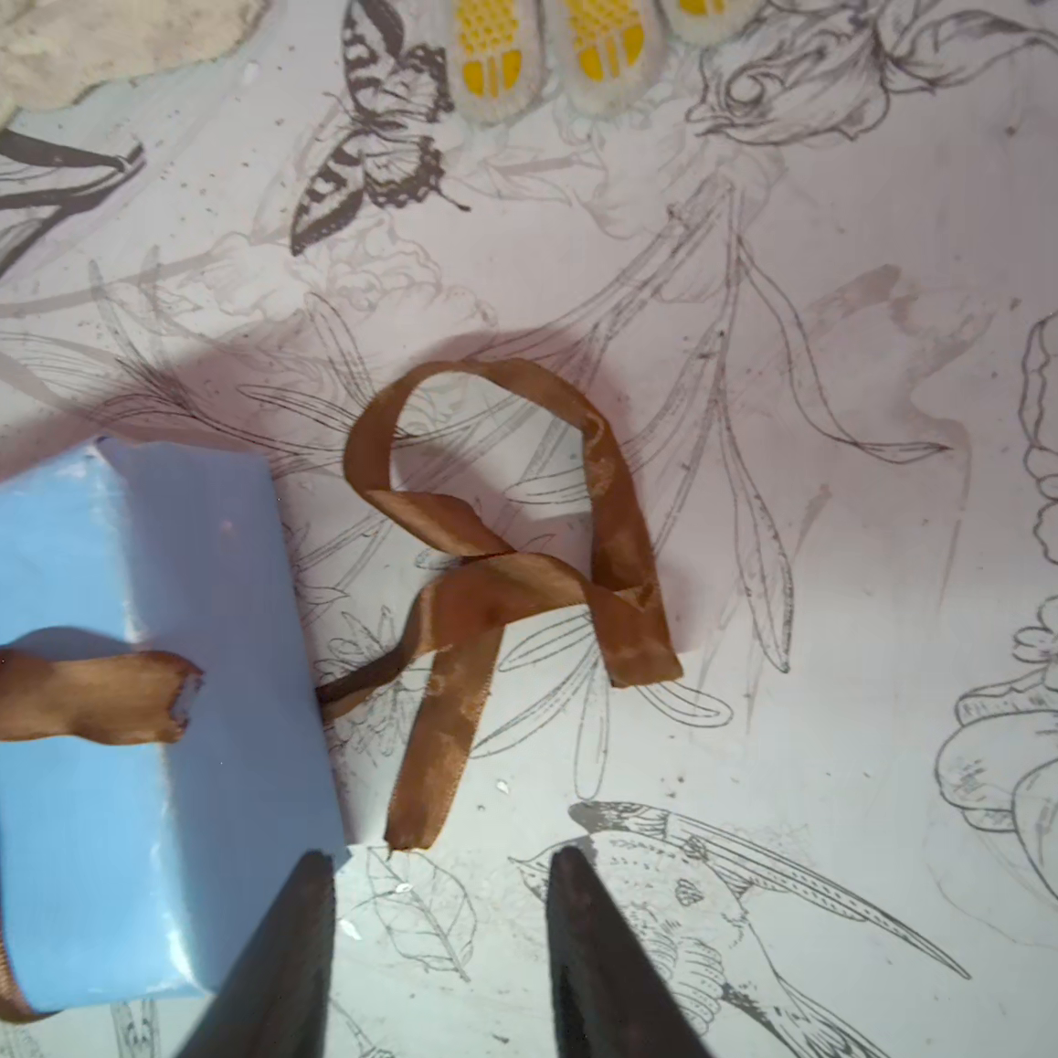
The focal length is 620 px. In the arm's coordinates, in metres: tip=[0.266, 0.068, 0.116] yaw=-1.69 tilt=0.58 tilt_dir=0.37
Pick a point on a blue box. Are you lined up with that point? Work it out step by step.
Blue box: at (121, 550)
Going straight down, the gripper lands at: (540, 718)
Error right in the picture ~ -0.093 m
Error up in the picture ~ 0.049 m
Picture right, in the arm's axes = (cos(yaw), sin(yaw)) = (cos(-1.69), sin(-1.69)) = (-0.119, -0.993)
Picture up, in the arm's axes = (-sin(yaw), cos(yaw)) = (0.993, -0.119)
Move = error right * picture right + error up * picture up = -0.093 * (-0.119, -0.993) + 0.049 * (0.993, -0.119) = (0.060, 0.087) m
New position = tip + move = (0.266, 0.068) + (0.060, 0.087) = (0.326, 0.155) m
Length of the move = sqrt(0.060**2 + 0.087**2) = 0.106 m
Lined up (within 0.02 m)? 0.106 >= 0.02, so no
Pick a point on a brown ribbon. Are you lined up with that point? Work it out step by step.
Brown ribbon: at (504, 584)
Going straight down, the gripper lands at: (540, 718)
Error right in the picture ~ -0.010 m
Error up in the picture ~ 0.041 m
Picture right, in the arm's axes = (cos(yaw), sin(yaw)) = (cos(-1.69), sin(-1.69)) = (-0.119, -0.993)
Picture up, in the arm's axes = (-sin(yaw), cos(yaw)) = (0.993, -0.119)
Move = error right * picture right + error up * picture up = -0.010 * (-0.119, -0.993) + 0.041 * (0.993, -0.119) = (0.042, 0.005) m
New position = tip + move = (0.266, 0.068) + (0.042, 0.005) = (0.308, 0.073) m
Length of the move = sqrt(0.042**2 + 0.005**2) = 0.042 m
Lined up (within 0.02 m)? 0.042 >= 0.02, so no
